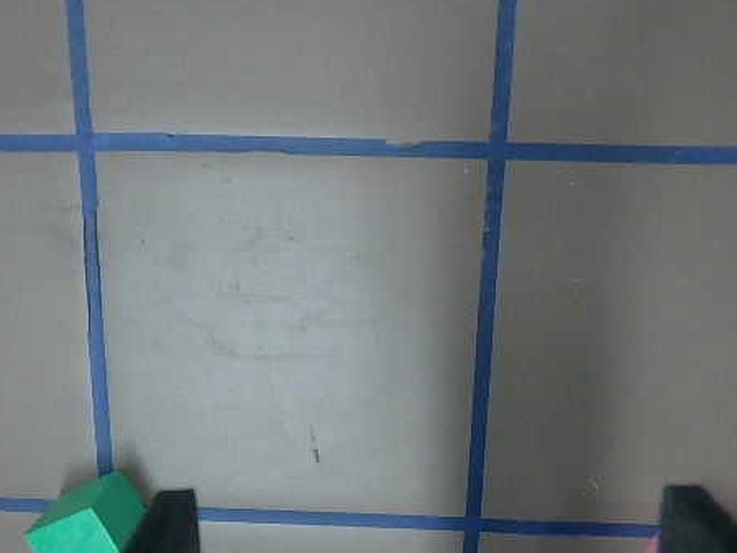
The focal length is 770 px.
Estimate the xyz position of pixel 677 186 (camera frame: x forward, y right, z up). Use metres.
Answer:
(0.442, 0.177, 0.052)

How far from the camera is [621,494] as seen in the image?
1.584 feet

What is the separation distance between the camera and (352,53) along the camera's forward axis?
43.6 cm

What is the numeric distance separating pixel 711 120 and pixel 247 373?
0.31 meters

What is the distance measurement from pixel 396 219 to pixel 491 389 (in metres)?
0.12

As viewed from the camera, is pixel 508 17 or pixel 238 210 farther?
pixel 238 210

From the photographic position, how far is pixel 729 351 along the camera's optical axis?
46.0 cm

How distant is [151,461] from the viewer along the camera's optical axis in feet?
1.62

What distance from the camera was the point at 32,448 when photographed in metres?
0.49

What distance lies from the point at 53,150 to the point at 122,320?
10.8cm

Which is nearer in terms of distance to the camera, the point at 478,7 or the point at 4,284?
the point at 478,7

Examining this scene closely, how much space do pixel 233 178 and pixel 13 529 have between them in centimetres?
28.2

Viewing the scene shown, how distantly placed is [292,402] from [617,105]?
0.26 meters

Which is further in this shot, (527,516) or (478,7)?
(527,516)

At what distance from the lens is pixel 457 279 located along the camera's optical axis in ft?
1.51

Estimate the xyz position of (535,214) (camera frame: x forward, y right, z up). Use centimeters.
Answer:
(44.9, 9.7, 3.6)

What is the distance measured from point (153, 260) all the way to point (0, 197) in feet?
0.32

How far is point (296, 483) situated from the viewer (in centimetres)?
49.2

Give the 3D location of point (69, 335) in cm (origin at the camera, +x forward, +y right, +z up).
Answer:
(47.8, -18.6, -3.7)

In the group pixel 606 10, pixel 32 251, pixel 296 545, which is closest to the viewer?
pixel 606 10

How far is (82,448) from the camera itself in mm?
493

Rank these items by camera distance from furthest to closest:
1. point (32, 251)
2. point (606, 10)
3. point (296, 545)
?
point (296, 545) → point (32, 251) → point (606, 10)

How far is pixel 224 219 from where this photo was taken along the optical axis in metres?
0.46
